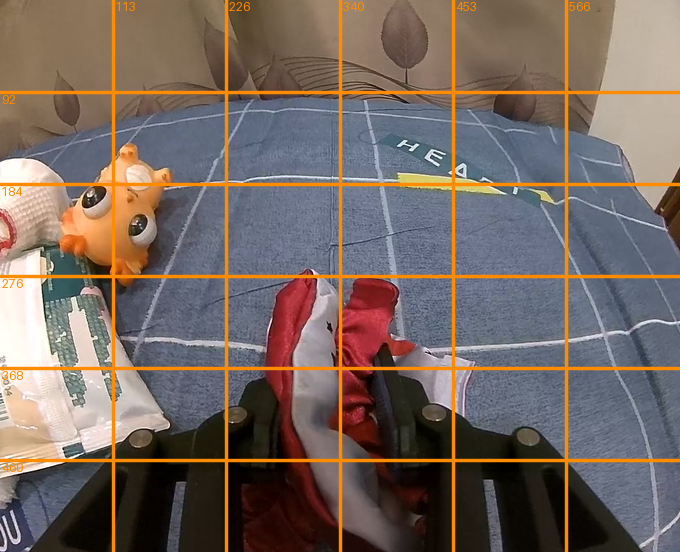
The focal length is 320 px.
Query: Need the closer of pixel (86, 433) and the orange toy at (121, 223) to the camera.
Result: pixel (86, 433)
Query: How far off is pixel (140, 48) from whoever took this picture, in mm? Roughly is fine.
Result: ~239 millimetres
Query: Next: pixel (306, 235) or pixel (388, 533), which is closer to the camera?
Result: pixel (388, 533)
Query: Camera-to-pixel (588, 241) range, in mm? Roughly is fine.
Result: ~185 millimetres
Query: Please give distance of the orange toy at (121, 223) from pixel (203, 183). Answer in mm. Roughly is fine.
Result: ~84 millimetres
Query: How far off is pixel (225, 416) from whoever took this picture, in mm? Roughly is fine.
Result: ~76 millimetres
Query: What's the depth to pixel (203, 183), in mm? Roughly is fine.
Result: ~203 millimetres
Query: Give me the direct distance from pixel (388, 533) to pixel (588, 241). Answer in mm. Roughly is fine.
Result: ~233 millimetres
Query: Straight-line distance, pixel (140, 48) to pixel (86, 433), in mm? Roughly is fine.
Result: ~383 millimetres
